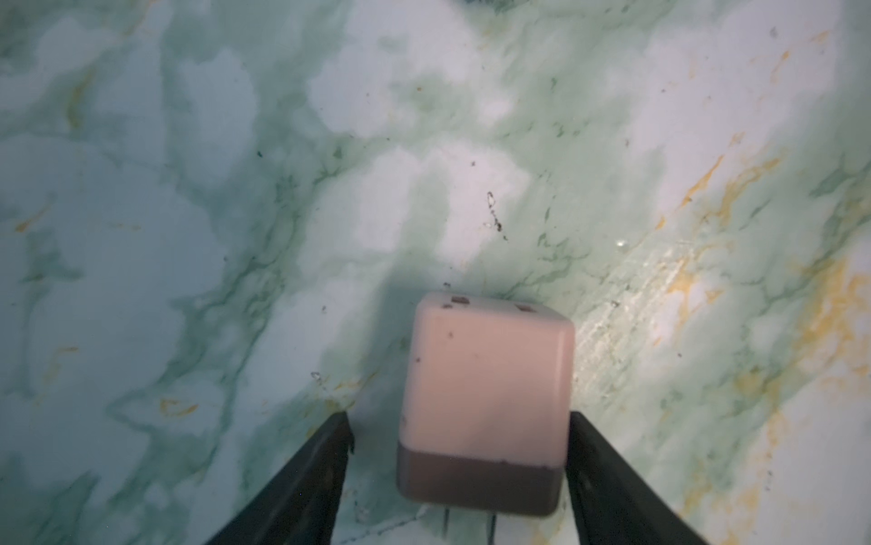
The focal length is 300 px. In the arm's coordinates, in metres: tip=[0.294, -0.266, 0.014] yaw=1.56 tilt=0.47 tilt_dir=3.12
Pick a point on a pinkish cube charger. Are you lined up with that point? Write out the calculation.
Pinkish cube charger: pixel (485, 401)
Spot straight below the gripper: (449, 428)
Error right in the picture ~ 0.008 m
Error up in the picture ~ 0.019 m
Picture right, in the arm's axes = (cos(yaw), sin(yaw)) = (cos(1.56), sin(1.56)) = (0.011, 1.000)
Picture up, in the arm's axes = (-sin(yaw), cos(yaw)) = (-1.000, 0.011)
Move = error right * picture right + error up * picture up = 0.008 * (0.011, 1.000) + 0.019 * (-1.000, 0.011) = (-0.019, 0.008) m
Target = tip + move = (0.294, -0.266) + (-0.019, 0.008) = (0.275, -0.258) m
Length of the move = sqrt((-0.019)**2 + 0.008**2) = 0.021 m
Lined up (within 0.02 m)? 0.021 >= 0.02, so no
